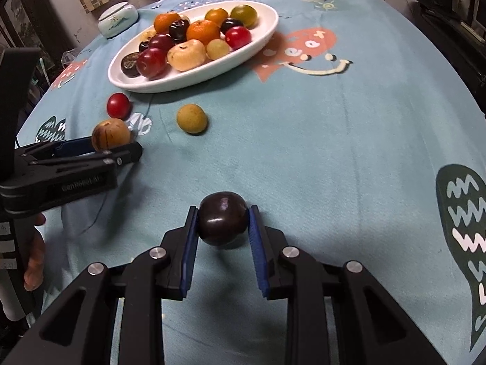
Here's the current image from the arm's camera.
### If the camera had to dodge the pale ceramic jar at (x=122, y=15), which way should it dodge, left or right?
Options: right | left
right

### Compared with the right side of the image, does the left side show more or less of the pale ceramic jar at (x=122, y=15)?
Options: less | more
more

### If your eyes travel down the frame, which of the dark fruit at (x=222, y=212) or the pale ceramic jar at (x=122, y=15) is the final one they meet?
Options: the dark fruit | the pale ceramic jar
the dark fruit

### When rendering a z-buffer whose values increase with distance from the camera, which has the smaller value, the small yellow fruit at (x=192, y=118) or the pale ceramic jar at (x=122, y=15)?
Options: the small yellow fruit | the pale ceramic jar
the small yellow fruit

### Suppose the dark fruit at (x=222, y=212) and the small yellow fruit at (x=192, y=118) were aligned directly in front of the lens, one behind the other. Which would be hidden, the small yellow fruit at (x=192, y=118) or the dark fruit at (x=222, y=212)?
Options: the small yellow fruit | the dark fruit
the small yellow fruit

